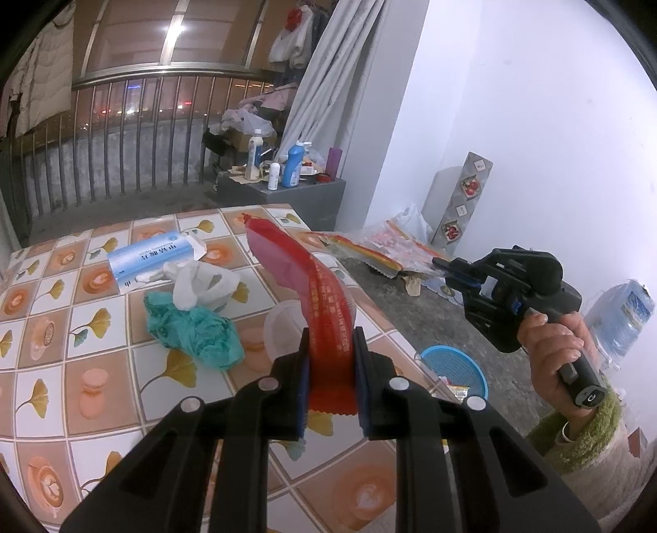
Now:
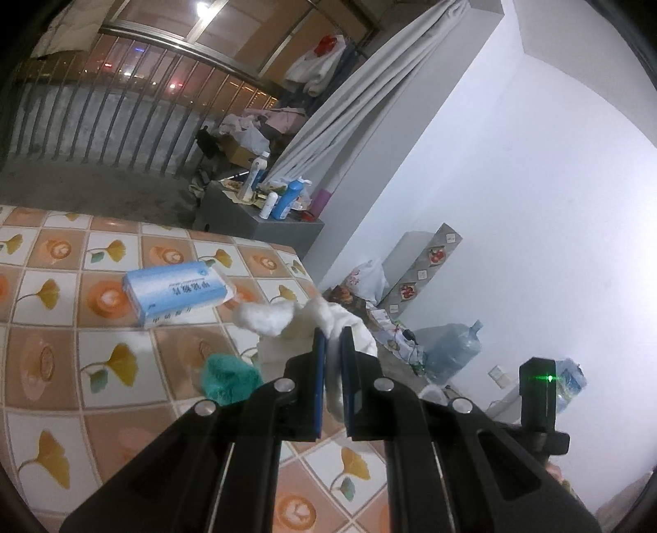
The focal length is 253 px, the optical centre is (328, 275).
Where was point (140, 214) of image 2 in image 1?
hidden
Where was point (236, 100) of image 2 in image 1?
[231, 96]
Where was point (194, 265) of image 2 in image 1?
[167, 234]
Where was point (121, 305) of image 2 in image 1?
[107, 282]
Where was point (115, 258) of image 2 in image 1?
[109, 250]
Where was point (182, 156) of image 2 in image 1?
[199, 162]
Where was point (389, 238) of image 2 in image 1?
[419, 181]
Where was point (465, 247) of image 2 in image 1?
[498, 172]
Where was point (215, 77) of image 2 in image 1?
[203, 84]
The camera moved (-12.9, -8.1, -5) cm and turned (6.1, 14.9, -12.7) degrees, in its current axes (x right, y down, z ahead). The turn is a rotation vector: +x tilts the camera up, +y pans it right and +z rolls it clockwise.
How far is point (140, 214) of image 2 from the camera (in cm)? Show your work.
Match in image 1: hidden, so can't triangulate
Depth by eye ≈ 109.6 cm
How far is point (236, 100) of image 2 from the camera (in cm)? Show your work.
Match in image 1: (231, 96)
Lens distortion: too large to triangulate
Depth by eye ≈ 158.4 cm
